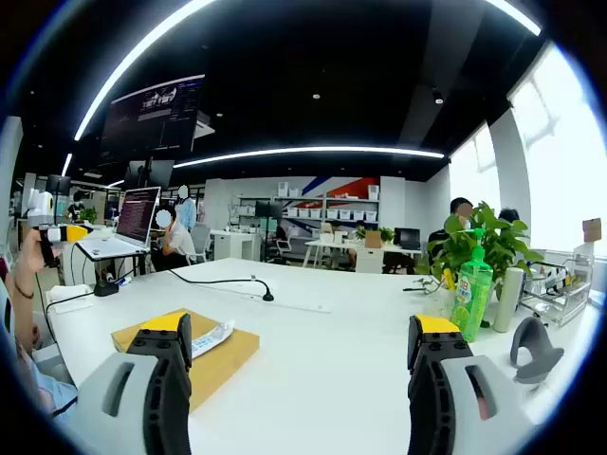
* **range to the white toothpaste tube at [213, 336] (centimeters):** 28.3
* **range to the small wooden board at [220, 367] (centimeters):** 21.9
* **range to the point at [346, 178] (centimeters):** 516.7
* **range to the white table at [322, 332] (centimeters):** 41.7
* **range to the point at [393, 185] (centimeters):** 485.6
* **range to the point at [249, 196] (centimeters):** 551.0
